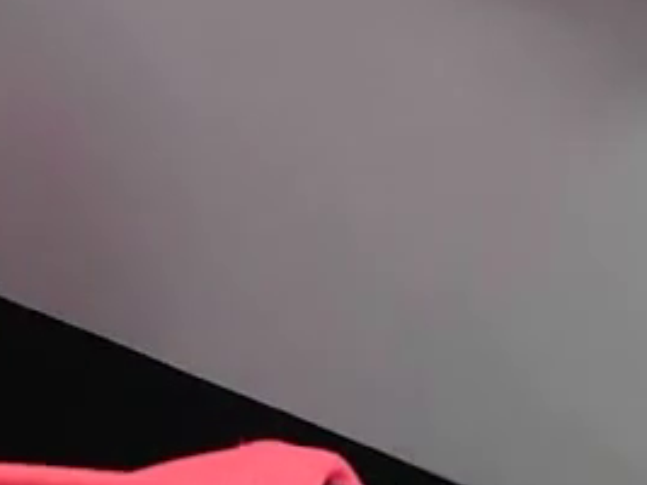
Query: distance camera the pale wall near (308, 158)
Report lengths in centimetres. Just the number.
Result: 40.7
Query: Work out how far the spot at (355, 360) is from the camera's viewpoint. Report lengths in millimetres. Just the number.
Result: 460
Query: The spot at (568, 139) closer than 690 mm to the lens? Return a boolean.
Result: True
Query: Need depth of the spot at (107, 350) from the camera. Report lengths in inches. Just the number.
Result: 19.0
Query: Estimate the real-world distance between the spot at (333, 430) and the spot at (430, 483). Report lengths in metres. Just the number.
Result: 0.049
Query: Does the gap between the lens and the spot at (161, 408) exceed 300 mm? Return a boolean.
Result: True
